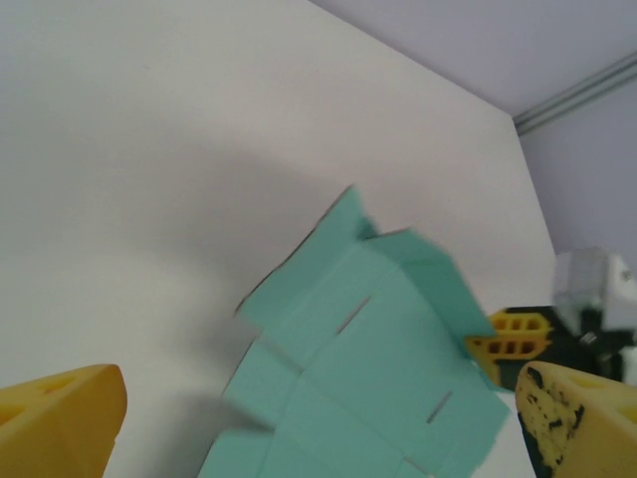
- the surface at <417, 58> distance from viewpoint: 23.9 inches.
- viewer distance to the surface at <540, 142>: 30.6 inches.
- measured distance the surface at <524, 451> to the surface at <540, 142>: 23.2 inches.
